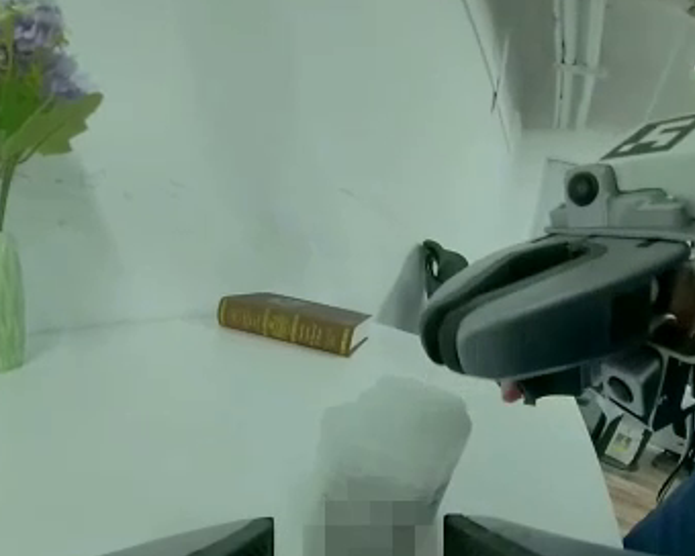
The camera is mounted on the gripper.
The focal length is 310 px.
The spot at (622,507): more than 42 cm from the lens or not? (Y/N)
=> Y
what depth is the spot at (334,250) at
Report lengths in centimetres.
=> 83.8
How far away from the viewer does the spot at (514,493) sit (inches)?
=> 6.8
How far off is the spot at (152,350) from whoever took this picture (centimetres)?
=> 33.8
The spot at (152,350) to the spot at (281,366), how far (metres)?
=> 0.161
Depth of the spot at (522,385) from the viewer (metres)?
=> 0.140
